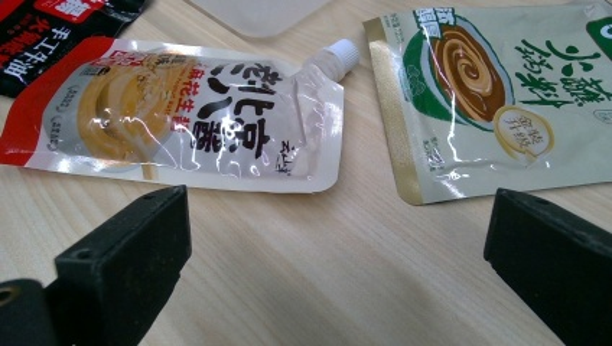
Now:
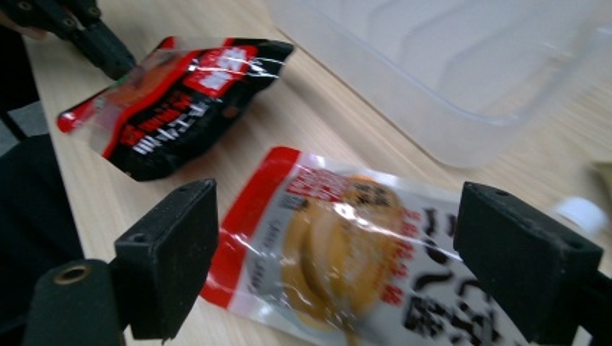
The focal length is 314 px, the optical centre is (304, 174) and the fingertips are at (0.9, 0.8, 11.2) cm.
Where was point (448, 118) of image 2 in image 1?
out of view
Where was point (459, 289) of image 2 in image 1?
[235, 108]
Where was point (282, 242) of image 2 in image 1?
[79, 100]
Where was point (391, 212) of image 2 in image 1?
[185, 65]
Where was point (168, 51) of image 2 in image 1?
out of view
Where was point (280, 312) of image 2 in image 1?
[80, 159]
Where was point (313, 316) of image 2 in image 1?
[112, 156]
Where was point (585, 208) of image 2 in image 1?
[346, 45]
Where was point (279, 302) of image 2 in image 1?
[78, 151]
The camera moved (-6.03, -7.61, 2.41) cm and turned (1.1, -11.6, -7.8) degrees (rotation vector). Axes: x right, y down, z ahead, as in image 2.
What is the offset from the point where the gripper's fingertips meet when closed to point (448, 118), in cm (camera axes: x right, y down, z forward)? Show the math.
Same point in image 1: out of view, so can't triangulate
Depth ≈ 13.9 cm
Right of the camera = (x - centre x) × depth / focal length = (448 - 304) × 13.9 / 314 = 6.4 cm
Down from the camera = (y - centre y) × depth / focal length = (118 - 174) × 13.9 / 314 = -2.5 cm
Offset = (right, down, depth) - fingertips = (6.4, -2.5, 13.9) - (0.9, 0.8, 11.2) = (5.5, -3.3, 2.7) cm
Is that point where the fingertips would close? no
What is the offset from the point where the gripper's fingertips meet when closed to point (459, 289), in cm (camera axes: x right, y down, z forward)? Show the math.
Same point in image 1: (235, 108)
Lens distortion: small
With the camera's turn undone = (235, 108) rotated by (-1.1, 11.6, 7.8) degrees = (308, 111)
Shift in y = 111 - 289 = -178 px
Pixels from centre = 111 - 174 = -63 px
Depth = (focal length × move down - pixels from centre × move ahead) / shift = (314 × (-7.61) - (-63) × 2.41) / (-178) = (-2389.54 - (-151.83)) / (-178) = -2237.71 / (-178) = 12.6 cm
Right of the camera = (x - centre x) × depth / focal length = (459 - 304) × 12.6 / 314 = 6.2 cm
Down from the camera = (y - centre y) × depth / focal length = (289 - 174) × 12.6 / 314 = 4.6 cm
Offset = (right, down, depth) - fingertips = (6.2, 4.6, 12.6) - (0.9, 0.8, 11.2) = (5.3, 3.8, 1.4) cm
Is that point where the fingertips would close? no
